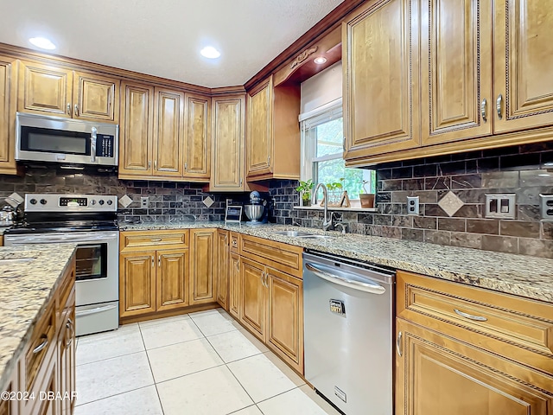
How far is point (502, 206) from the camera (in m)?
1.40
